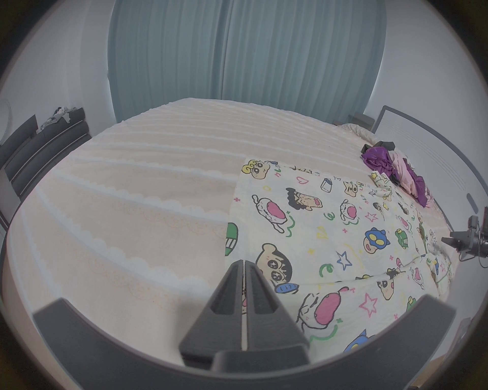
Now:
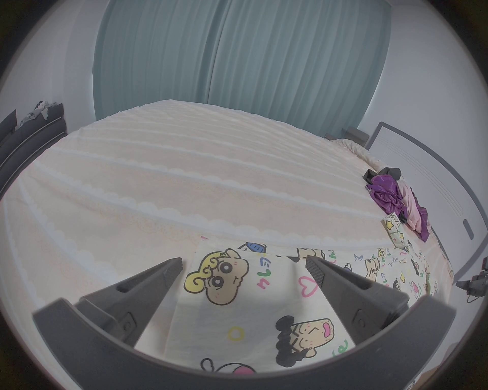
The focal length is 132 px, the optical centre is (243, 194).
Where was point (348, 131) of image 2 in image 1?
[355, 117]
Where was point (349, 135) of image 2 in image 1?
[356, 120]
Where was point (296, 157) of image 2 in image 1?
[299, 134]
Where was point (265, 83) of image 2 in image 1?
[273, 77]
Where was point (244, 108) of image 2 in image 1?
[255, 101]
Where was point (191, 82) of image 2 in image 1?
[205, 81]
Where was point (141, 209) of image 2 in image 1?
[209, 150]
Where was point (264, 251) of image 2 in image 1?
[276, 164]
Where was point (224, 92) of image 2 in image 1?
[236, 88]
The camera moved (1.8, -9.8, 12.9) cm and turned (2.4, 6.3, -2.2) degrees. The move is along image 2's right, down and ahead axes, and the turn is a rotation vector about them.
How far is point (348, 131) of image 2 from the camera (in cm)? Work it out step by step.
Same point in image 1: (355, 117)
Lens distortion: too large to triangulate
Estimated depth: about 118.9 cm
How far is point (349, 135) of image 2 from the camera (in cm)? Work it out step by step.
Same point in image 1: (356, 120)
Lens distortion: too large to triangulate
Estimated depth: about 117.3 cm
